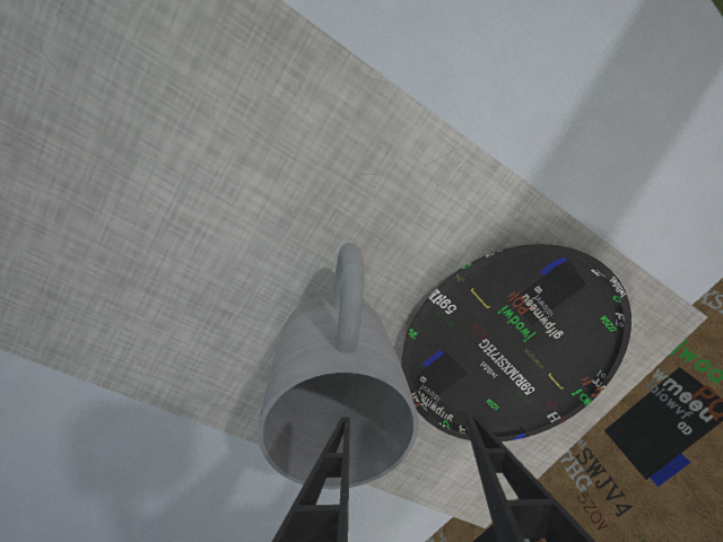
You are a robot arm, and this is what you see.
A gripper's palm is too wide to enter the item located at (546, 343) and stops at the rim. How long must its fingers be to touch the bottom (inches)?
roughly 0.4 inches

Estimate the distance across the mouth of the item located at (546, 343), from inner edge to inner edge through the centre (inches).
roughly 5.6 inches

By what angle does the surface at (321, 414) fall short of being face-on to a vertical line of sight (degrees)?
roughly 86 degrees

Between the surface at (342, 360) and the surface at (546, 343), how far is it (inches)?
roughly 6.5 inches

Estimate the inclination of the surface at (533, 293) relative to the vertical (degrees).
roughly 90 degrees

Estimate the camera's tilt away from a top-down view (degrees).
roughly 24 degrees

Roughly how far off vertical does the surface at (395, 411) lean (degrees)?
roughly 2 degrees

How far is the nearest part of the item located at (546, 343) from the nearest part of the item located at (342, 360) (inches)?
roughly 0.4 inches

